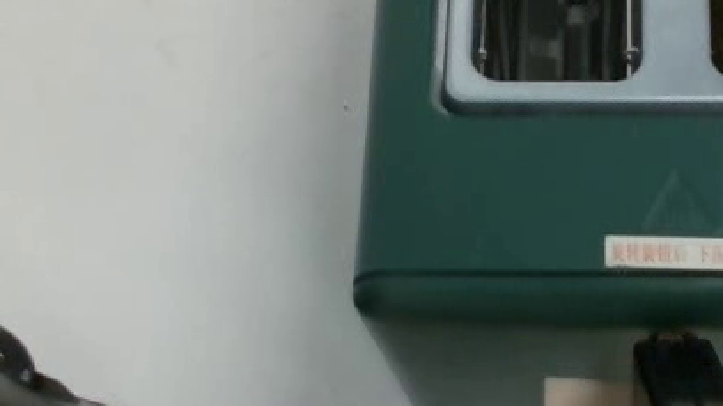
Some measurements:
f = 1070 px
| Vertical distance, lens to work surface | 349 millimeters |
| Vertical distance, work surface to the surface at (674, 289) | 159 millimeters |
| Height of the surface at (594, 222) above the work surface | 161 millimeters |
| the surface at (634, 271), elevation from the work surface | 160 millimeters |
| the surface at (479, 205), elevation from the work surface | 160 millimeters |
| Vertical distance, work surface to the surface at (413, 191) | 160 millimeters |
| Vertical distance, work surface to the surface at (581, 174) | 161 millimeters |
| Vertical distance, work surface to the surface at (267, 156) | 0 millimeters |
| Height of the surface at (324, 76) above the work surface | 0 millimeters |
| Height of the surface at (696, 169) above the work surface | 161 millimeters |
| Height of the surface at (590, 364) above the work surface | 125 millimeters |
